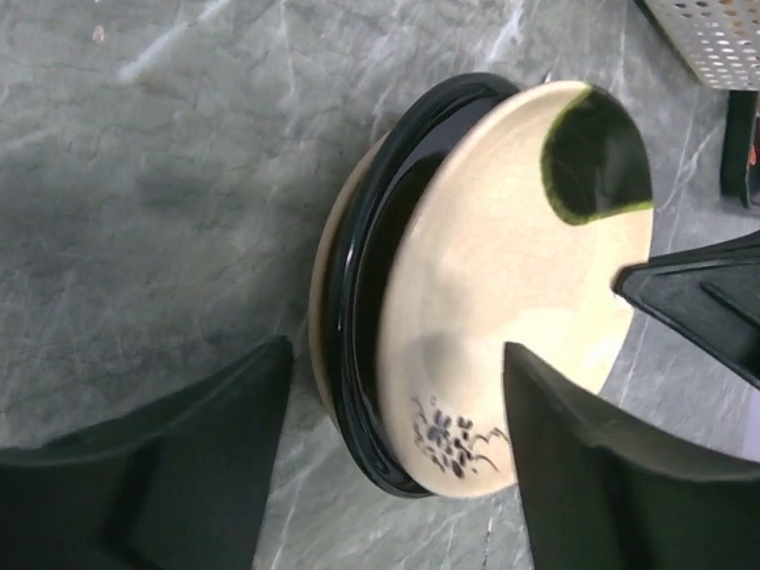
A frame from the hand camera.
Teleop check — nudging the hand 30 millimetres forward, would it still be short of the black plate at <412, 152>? Yes
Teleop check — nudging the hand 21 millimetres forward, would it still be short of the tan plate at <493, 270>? Yes
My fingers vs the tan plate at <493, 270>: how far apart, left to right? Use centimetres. Right: 3.2 centimetres
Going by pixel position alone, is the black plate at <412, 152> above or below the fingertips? Above
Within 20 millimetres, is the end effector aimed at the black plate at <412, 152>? No
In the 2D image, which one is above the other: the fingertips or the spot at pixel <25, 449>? The fingertips
